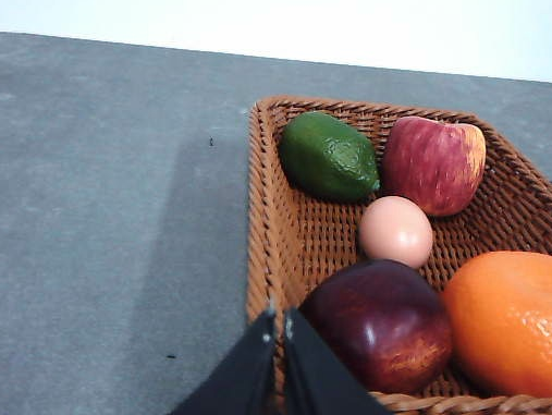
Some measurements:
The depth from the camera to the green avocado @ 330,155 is 0.35 meters.
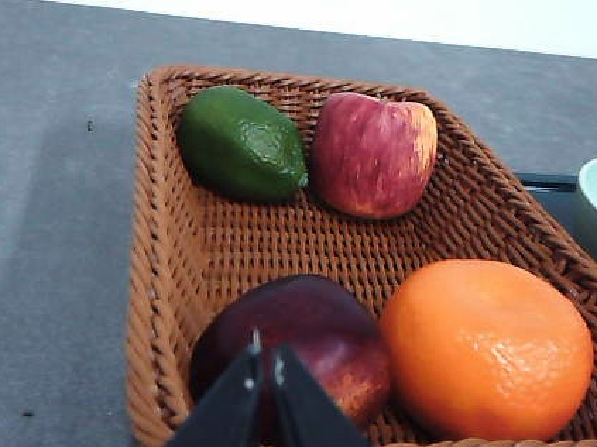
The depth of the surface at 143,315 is 0.21 meters.
